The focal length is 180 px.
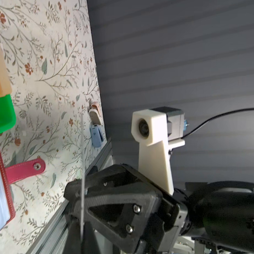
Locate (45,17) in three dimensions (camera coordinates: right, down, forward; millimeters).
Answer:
(-158, -202, 336)

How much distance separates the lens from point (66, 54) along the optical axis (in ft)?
1.353

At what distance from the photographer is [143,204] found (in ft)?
0.620

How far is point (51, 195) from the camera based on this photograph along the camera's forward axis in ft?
1.031

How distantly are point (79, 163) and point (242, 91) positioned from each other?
0.520 meters

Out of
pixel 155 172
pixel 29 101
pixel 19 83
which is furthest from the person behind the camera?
pixel 29 101

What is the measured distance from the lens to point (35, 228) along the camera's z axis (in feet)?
0.866

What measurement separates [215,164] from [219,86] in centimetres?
23.9

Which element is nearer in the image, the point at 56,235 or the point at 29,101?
the point at 29,101

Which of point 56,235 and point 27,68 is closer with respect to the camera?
point 27,68

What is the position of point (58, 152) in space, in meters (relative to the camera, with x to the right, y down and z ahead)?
(-0.137, 0.047, 0.349)

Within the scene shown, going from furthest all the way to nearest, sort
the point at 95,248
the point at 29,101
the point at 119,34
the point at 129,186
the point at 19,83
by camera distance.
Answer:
the point at 119,34
the point at 29,101
the point at 19,83
the point at 129,186
the point at 95,248

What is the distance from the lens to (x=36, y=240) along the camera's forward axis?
0.265 metres

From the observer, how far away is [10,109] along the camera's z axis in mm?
182

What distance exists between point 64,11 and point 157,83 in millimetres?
371

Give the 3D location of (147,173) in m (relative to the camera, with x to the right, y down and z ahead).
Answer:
(0.022, 0.053, 0.237)

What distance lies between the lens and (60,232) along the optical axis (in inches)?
13.17

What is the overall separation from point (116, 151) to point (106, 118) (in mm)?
131

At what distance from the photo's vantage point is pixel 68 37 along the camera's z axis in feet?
1.413

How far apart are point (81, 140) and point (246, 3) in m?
0.560

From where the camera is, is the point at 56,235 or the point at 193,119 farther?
the point at 193,119

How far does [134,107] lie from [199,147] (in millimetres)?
246

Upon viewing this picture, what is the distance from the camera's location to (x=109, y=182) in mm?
219
